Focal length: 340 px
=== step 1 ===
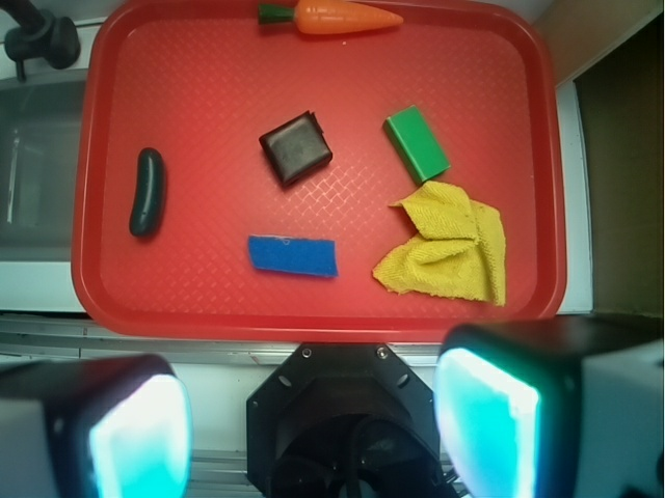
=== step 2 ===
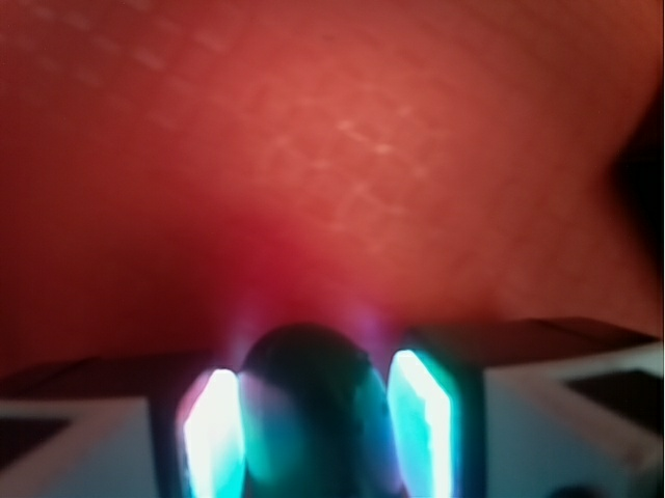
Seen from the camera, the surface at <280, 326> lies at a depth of 6 cm.
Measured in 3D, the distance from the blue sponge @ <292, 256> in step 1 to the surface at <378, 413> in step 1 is 13 cm.
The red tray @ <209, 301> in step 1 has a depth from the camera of 29 cm.
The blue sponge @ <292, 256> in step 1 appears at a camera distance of 28 cm.
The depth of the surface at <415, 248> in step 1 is 28 cm.
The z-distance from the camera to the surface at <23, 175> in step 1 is 30 cm.
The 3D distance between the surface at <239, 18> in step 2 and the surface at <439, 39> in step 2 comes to 4 cm.
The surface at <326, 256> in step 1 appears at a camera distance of 28 cm.
